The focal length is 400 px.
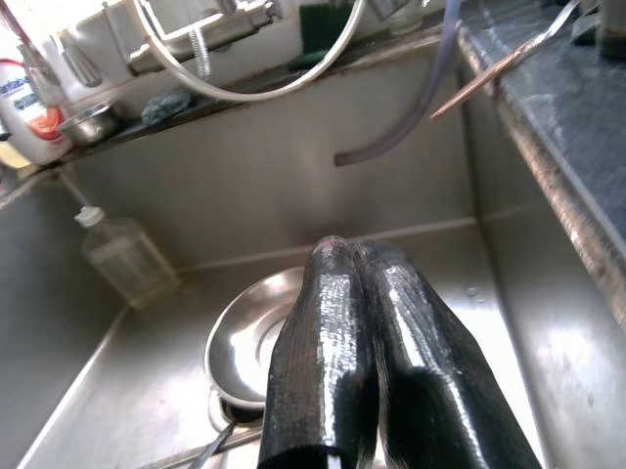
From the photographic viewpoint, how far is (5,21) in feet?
1.516

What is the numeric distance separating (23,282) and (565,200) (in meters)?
0.549

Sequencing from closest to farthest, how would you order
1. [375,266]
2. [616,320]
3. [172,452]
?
[375,266]
[616,320]
[172,452]

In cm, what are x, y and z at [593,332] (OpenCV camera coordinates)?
(8.8, 3.3, 12.2)

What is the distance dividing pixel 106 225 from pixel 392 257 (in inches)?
20.60

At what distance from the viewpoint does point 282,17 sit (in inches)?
15.89

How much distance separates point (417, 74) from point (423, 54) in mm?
21

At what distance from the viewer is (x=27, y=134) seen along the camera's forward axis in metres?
0.491

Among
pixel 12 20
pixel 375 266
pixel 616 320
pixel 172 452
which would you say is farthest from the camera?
pixel 12 20

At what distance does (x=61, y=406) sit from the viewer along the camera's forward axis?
477 mm

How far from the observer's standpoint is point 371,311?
70mm

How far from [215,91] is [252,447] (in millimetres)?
354

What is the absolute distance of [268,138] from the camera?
45.6cm

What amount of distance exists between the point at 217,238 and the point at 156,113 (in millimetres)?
194

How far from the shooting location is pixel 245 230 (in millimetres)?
553

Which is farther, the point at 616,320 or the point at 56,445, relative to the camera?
the point at 56,445

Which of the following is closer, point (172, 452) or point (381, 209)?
point (172, 452)

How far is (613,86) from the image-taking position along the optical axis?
0.174 metres

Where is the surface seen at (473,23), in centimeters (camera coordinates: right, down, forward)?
(13.5, -17.2, 32.5)

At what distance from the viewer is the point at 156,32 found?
1.358 ft

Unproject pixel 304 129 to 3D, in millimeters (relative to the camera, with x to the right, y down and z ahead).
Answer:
(-9, -112, 442)

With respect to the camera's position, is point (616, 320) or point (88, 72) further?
point (88, 72)

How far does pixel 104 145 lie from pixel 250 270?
25.4cm
